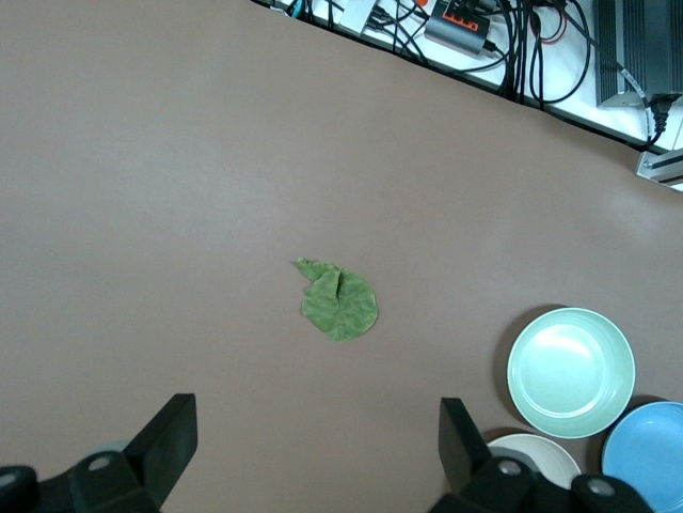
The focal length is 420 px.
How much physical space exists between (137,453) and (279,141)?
22.86 inches

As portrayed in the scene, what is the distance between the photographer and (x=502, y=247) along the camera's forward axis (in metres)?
0.650

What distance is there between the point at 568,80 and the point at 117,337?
0.813 m

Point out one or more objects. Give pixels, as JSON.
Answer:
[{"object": "beige plate", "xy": [535, 455]}]

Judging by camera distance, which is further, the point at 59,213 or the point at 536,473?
the point at 59,213

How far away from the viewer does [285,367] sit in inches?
24.94

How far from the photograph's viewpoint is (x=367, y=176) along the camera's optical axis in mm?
645

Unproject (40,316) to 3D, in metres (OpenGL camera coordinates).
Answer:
(-0.462, -0.084, -0.622)

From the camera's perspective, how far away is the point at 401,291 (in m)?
0.643

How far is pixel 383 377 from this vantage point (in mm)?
638

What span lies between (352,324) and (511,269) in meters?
0.265

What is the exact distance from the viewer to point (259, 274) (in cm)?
63.6

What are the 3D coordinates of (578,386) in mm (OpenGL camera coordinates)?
(364, -194, -638)

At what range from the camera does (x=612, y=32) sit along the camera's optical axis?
2.075 ft

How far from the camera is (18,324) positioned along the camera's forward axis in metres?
0.620

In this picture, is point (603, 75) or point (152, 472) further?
point (603, 75)

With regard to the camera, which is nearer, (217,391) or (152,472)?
(152,472)

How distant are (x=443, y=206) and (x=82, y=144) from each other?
0.566 meters
